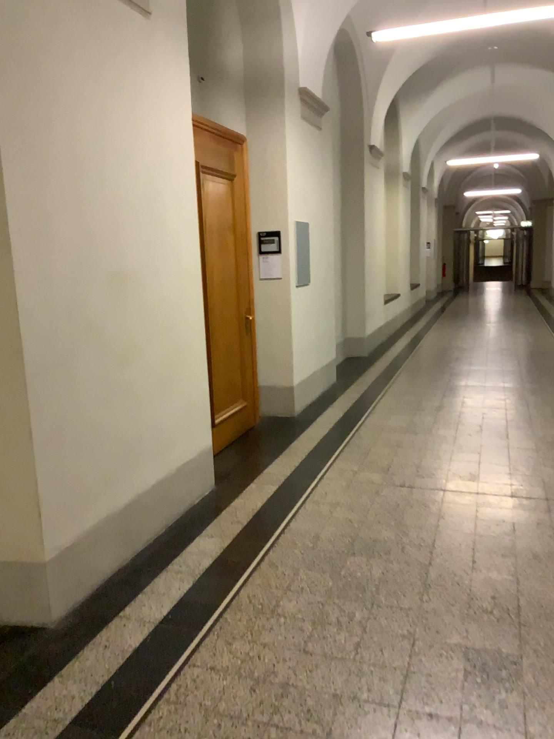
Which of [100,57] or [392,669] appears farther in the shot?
[100,57]

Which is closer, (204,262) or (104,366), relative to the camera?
(104,366)

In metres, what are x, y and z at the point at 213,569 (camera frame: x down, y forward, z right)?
(1.03, 3.07, -0.31)

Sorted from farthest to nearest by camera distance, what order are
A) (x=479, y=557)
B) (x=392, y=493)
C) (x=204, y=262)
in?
(x=204, y=262), (x=392, y=493), (x=479, y=557)

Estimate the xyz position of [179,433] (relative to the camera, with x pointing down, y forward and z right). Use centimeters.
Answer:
(43, 370, -58)

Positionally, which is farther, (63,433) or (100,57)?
(100,57)

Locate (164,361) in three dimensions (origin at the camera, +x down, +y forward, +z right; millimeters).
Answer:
(-3, 3508, -633)

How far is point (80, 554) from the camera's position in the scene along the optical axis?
111 inches

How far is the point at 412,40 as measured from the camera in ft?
14.1

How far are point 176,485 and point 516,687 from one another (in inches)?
84.2

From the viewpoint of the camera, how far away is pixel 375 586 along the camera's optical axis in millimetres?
2848

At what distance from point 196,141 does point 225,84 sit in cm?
67

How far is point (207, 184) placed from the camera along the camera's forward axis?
4.65 meters

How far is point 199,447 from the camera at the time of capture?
3957mm

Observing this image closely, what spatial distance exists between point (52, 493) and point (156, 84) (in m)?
2.26

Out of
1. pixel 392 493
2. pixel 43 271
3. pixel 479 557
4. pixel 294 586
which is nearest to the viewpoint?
pixel 43 271

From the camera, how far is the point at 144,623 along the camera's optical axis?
2619 millimetres

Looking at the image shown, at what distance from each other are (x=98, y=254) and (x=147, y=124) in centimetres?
90

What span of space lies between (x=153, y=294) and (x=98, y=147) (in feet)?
2.71

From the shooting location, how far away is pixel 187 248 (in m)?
3.63

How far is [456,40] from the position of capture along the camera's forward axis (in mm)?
4223

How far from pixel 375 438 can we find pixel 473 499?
4.24ft

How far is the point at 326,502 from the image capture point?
12.5ft
